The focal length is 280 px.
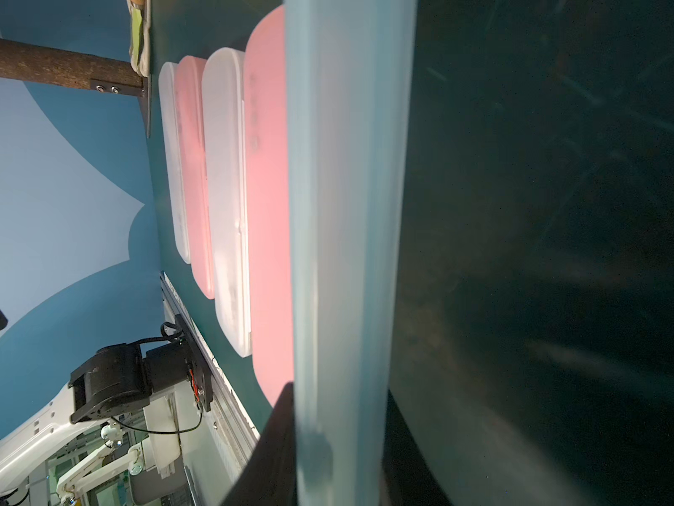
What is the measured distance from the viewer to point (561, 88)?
2.77 inches

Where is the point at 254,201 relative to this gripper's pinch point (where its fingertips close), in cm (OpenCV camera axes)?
(-5.2, -7.7, 7.7)

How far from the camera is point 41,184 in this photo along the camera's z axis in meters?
0.530

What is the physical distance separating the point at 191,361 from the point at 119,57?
23.12 inches

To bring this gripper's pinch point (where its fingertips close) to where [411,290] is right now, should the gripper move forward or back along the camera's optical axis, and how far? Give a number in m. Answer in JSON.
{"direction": "forward", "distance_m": 0.018}

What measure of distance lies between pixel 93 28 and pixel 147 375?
2.040ft

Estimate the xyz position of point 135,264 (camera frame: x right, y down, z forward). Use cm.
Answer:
(-49.0, 2.4, 66.5)

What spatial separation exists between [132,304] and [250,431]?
561 mm

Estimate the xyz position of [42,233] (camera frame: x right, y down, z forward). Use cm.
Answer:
(-60.5, -3.7, 55.0)

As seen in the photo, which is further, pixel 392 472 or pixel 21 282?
pixel 21 282

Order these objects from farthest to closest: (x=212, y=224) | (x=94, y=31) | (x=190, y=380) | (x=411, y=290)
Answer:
(x=94, y=31) → (x=190, y=380) → (x=212, y=224) → (x=411, y=290)

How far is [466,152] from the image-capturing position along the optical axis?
3.54 inches

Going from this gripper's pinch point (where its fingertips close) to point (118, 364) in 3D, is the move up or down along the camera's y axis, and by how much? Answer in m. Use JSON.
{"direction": "down", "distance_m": 0.106}

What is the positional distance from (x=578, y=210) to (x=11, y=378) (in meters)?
0.953

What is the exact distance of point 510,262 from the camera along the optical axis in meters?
0.086

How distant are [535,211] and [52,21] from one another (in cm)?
80.7

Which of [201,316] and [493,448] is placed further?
[201,316]

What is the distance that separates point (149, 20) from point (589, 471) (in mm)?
598

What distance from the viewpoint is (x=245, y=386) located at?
300 mm

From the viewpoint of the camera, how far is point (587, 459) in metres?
0.082

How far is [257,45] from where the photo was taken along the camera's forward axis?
0.471ft

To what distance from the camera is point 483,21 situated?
80 mm

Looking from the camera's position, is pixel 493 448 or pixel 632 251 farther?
pixel 493 448

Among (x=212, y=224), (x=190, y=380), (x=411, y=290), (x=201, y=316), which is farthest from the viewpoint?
(x=190, y=380)

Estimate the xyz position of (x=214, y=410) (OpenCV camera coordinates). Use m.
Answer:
(-0.184, 0.218, 0.428)

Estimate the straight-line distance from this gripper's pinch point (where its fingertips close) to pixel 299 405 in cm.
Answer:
4.0

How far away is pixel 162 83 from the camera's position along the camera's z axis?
0.314 metres
